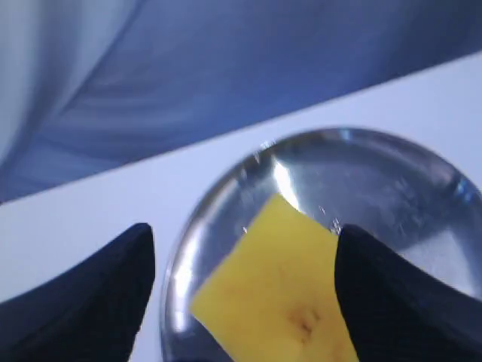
1. Which way, and how far, should the hand shift sideways to be centered on the silver plate located at column 372, row 180?
It's 4.2 inches right.
2. How far does the hand have to reach forward to get level with the silver plate located at column 372, row 180?
The silver plate located at column 372, row 180: 7.0 inches.
